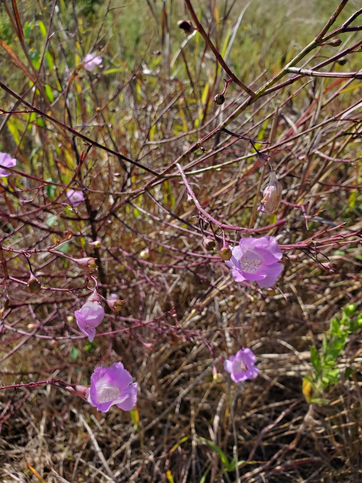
> Farther one, the green leaf at <216, 450> or the brown seed capsule at <271, 195>?
The green leaf.
> Less than 50 cm from the camera: is that where the flower petal at <270, 275> is? Write 1 for yes and 0 for no.
1
> Depth ordering question: the spot at <271, 325> in front of the hairy flower tube at <256, 260> relative to the camera? Write 1 for yes and 0 for no.
0
> What depth would a depth sensor at the camera report for the spot at <170, 365>?
38.8 cm.
> The green leaf at <216, 450> and the brown seed capsule at <271, 195>: distance?
17.9 cm.
> Depth of the spot at <243, 408> from the viewer?
35.5 cm.
